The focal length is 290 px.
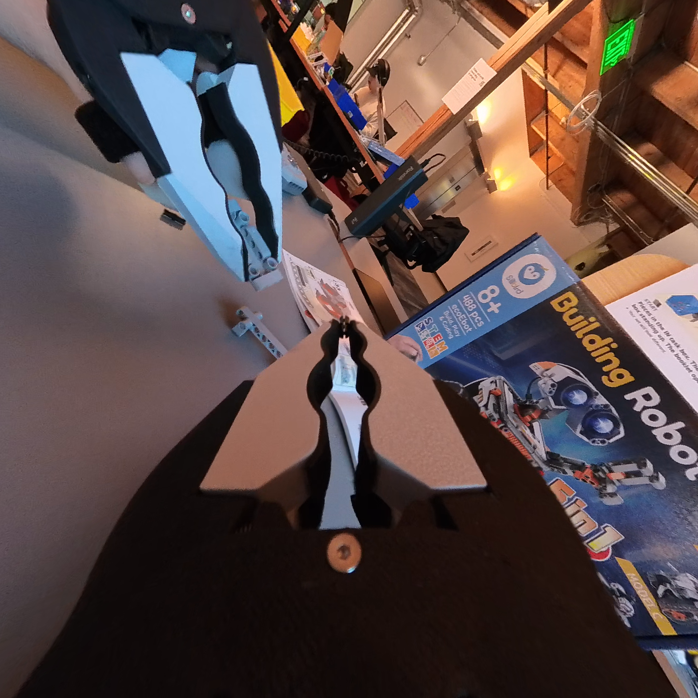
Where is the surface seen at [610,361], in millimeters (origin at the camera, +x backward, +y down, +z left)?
(-243, 10, -217)

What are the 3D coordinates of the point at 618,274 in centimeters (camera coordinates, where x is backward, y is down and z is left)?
(-35.1, -8.9, -32.4)

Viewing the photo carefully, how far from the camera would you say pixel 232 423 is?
0.263ft

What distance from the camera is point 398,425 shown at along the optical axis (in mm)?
79

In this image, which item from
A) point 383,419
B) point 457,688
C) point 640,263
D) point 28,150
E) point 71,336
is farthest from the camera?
point 640,263

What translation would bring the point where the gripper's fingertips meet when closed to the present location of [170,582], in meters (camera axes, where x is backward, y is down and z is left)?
(0.106, 0.050, 0.027)

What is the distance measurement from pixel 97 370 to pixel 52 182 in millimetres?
124

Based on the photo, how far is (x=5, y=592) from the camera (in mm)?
90

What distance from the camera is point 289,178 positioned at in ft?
1.38

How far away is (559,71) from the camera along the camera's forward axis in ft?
13.76

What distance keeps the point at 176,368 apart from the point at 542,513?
180 millimetres

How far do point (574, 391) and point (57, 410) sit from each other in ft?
1.13

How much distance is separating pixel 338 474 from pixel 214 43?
26.2 cm

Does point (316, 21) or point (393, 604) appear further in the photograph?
point (316, 21)

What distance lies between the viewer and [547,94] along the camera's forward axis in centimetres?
455.9

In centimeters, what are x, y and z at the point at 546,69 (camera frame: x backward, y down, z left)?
(-399.8, -381.9, -269.2)

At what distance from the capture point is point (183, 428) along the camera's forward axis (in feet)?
0.51

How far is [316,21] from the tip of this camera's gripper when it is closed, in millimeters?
4494

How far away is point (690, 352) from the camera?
31.2 cm

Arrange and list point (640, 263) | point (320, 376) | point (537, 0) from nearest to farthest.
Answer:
1. point (320, 376)
2. point (640, 263)
3. point (537, 0)

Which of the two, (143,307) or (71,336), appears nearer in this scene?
(71,336)

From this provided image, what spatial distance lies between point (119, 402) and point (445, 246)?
3.03 m

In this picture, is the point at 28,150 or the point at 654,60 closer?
the point at 28,150

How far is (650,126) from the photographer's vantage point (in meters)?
3.73

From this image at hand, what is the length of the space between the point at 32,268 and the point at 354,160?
8.045 ft

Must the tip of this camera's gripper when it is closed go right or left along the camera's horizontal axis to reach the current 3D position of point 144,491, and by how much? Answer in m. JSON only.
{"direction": "left", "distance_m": 0.043}

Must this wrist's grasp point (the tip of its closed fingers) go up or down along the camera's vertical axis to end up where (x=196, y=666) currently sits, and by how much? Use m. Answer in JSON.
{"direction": "down", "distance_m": 0.055}
